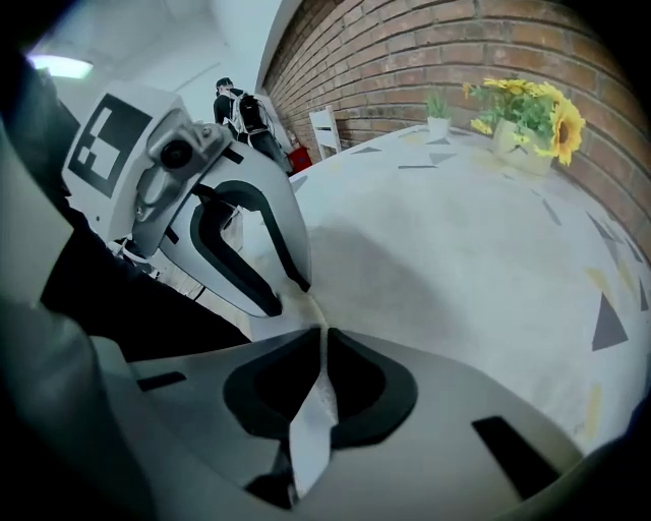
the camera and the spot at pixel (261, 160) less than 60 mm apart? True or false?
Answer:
False
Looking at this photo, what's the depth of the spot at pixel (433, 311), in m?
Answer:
~0.10 m
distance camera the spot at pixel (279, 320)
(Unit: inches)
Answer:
~5 in
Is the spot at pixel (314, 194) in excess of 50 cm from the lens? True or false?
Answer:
False
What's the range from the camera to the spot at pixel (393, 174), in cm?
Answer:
~22 cm
